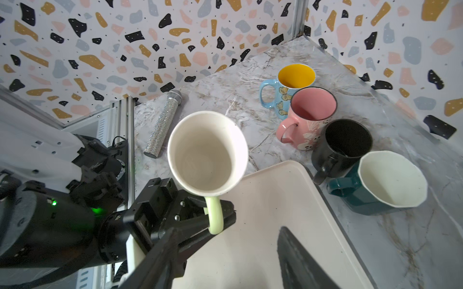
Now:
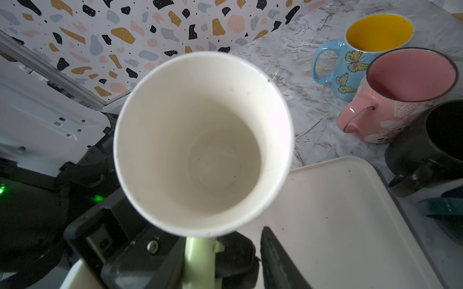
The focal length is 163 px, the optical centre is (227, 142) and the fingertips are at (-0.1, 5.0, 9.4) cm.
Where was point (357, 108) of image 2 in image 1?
[286, 125]
